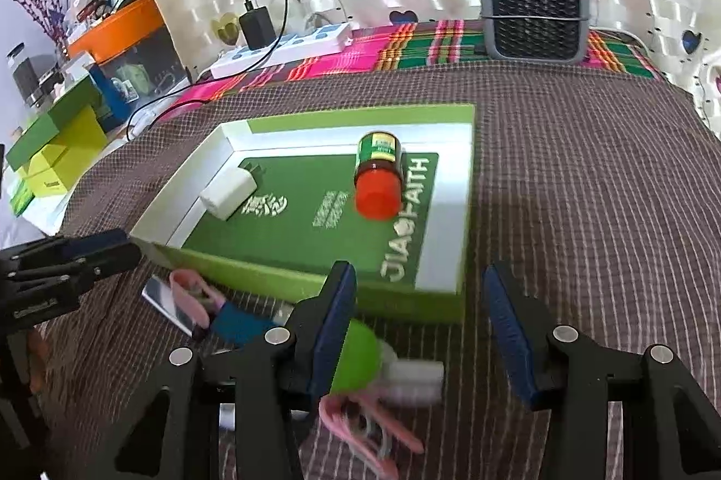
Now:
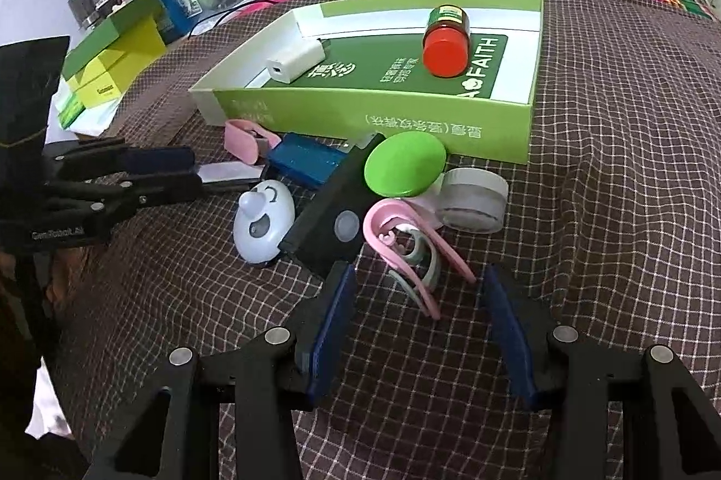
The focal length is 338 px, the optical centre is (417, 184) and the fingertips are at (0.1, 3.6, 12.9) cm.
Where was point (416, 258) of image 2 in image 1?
[370, 433]
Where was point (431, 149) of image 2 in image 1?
[369, 347]
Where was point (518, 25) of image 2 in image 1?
[448, 138]
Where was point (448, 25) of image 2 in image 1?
[380, 165]
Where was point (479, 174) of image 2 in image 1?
[414, 367]
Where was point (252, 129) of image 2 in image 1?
[196, 284]
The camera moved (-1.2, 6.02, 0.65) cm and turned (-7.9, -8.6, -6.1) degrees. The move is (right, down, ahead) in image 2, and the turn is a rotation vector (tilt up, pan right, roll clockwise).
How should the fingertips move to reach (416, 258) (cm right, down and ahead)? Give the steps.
Same point in image 1: (370, 433)
Lens distortion: too large to triangulate
Estimated depth ≈ 11.9 cm
Right of the camera = (x − centre x) × depth / focal length = (416 − 417) × 11.9 / 338 = 0.0 cm
Down from the camera = (y − centre y) × depth / focal length = (258 − 184) × 11.9 / 338 = 2.6 cm
From the fingertips = (right, down, depth) − fingertips = (0.0, 2.6, 11.9) − (0.1, 3.6, 12.9) = (-0.1, -1.0, -1.0) cm
Between the fingers? maybe
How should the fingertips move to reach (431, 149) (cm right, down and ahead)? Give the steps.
Same point in image 1: (369, 347)
Lens distortion: too large to triangulate
Estimated depth ≈ 13.1 cm
Right of the camera = (x − centre x) × depth / focal length = (431 − 417) × 13.1 / 338 = 0.5 cm
Down from the camera = (y − centre y) × depth / focal length = (149 − 184) × 13.1 / 338 = -1.4 cm
From the fingertips = (right, down, depth) − fingertips = (0.5, -1.4, 13.1) − (0.1, 3.6, 12.9) = (0.4, -5.0, 0.2) cm
Between the fingers? no
